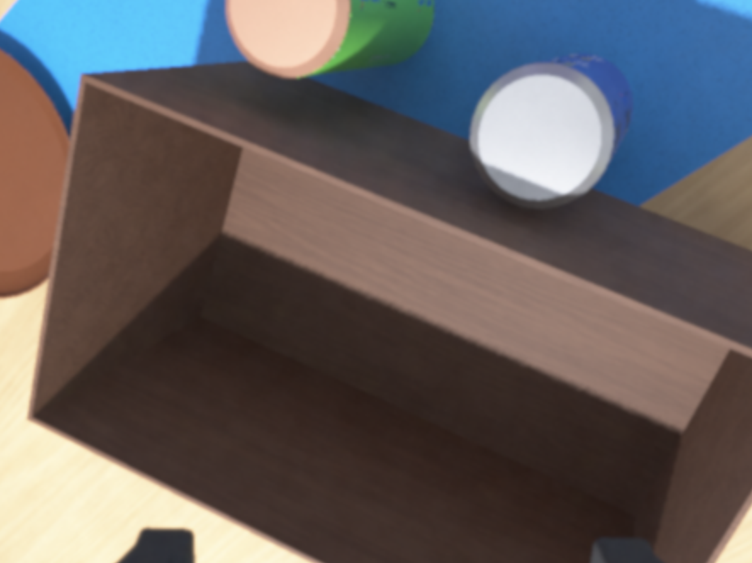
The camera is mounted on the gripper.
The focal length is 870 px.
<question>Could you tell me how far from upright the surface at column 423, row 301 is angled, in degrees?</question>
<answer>90</answer>
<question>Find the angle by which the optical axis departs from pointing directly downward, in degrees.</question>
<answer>24</answer>
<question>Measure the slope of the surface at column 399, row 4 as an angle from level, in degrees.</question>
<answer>90</answer>
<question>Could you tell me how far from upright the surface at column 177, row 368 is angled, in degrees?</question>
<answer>0</answer>
